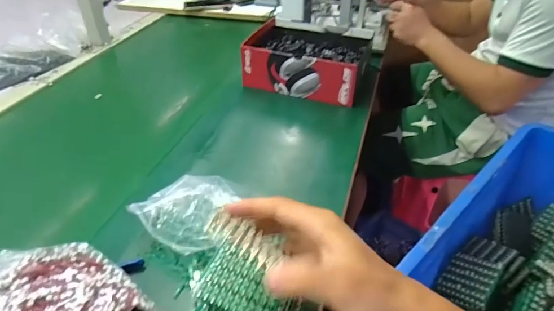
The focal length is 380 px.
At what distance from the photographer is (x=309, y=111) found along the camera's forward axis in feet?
2.511

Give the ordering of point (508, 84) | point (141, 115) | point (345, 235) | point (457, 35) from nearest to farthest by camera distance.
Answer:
point (345, 235) < point (508, 84) < point (141, 115) < point (457, 35)

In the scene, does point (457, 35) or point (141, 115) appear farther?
point (457, 35)

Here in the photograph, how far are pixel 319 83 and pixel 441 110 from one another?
45.7 cm

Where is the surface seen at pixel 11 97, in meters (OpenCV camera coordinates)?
(-0.569, -0.124, 0.812)

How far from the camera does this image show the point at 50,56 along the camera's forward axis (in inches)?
36.68

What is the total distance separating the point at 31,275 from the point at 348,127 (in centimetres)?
59.3

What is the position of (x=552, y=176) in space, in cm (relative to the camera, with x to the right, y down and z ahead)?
(57.9, 4.5, 79.7)

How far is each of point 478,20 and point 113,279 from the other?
115.2cm

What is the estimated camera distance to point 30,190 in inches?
30.65

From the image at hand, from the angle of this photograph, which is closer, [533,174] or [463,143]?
[533,174]

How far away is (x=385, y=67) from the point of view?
1314mm

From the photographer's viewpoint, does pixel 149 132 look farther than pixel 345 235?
Yes

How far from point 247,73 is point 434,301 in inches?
24.33

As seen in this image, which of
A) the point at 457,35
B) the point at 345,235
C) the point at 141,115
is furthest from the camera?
the point at 457,35

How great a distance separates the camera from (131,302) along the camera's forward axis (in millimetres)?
374

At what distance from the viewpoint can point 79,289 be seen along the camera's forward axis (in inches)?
14.12

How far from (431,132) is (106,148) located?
2.683ft

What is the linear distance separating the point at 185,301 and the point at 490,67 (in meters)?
0.752

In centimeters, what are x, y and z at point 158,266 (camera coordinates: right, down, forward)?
(-14.3, 13.4, 45.9)

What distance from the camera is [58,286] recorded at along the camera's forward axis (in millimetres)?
353

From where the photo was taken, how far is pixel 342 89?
2.414ft

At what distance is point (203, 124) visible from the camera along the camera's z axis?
2.474ft
